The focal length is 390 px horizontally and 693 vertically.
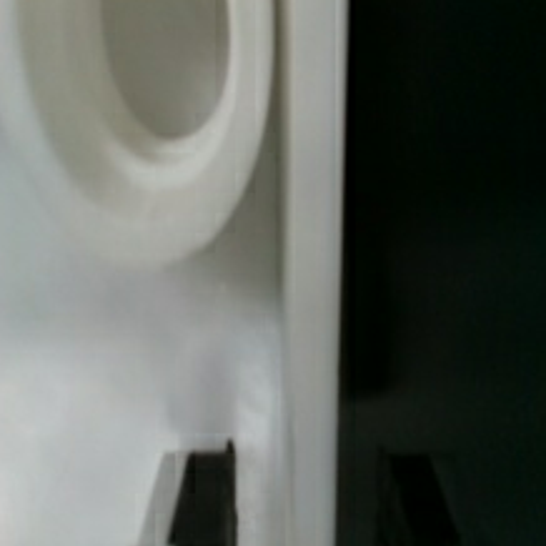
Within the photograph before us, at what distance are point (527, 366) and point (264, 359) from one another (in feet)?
0.218

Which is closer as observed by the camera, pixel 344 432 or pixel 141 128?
pixel 141 128

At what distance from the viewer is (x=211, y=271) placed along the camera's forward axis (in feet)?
0.277

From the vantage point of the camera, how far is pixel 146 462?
0.093 meters

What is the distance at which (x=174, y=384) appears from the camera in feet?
0.293

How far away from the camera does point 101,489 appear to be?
0.094 m

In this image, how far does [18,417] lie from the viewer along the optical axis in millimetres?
88

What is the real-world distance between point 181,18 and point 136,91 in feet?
0.038

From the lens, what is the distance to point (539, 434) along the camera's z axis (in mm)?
103

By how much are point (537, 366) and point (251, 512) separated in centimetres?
7.4

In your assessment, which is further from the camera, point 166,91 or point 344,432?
point 344,432

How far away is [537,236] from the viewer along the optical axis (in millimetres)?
91

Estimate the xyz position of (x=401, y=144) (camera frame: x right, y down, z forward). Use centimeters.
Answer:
(2.8, -1.6, 8.5)

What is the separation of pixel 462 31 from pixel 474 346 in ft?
0.139

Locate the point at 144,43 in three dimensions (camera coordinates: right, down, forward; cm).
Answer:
(-2.4, -2.4, 7.5)

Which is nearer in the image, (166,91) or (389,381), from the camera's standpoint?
(166,91)

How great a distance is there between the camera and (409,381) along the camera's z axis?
9.7 centimetres

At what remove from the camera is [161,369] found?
8.8cm

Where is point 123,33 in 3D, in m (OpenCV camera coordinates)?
(-0.028, -0.025, 0.074)

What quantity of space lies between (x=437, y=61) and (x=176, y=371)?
0.067 m
